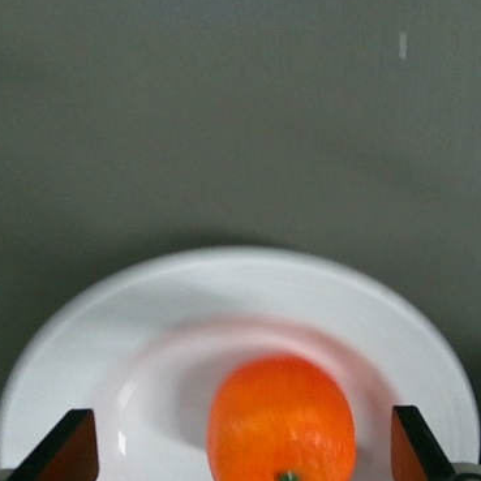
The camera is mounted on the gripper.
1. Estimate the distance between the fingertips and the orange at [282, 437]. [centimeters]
4.0
